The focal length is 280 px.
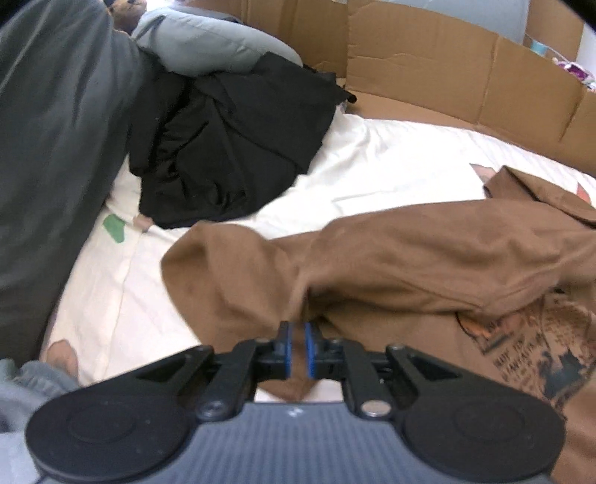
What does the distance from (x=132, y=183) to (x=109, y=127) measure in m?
0.09

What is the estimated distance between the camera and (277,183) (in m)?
0.30

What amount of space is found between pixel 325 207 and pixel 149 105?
0.884ft

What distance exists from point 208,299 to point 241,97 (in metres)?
0.24

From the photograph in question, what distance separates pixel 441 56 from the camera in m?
0.37

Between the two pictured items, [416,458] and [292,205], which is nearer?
[416,458]

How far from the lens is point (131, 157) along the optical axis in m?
0.29

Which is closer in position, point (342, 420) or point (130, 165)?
point (342, 420)

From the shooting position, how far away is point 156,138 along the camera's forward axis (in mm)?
288

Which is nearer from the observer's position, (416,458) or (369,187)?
(416,458)

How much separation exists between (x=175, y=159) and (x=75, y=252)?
0.20 metres

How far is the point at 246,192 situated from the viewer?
290 mm

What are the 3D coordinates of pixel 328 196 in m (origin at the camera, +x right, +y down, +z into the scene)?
(0.036, -0.074, 0.302)

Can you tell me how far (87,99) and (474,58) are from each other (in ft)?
2.12

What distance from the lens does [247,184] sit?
290 millimetres

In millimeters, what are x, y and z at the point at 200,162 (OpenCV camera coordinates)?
(-113, -119, 298)

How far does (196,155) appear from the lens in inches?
11.72

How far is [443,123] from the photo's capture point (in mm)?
447

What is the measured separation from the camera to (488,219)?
0.775ft

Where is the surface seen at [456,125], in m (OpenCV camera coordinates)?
(0.327, -0.282, 0.446)

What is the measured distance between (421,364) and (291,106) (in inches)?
12.64

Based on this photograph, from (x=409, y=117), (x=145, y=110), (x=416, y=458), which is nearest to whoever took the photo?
(x=416, y=458)

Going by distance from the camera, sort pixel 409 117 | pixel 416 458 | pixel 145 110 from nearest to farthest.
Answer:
1. pixel 416 458
2. pixel 145 110
3. pixel 409 117
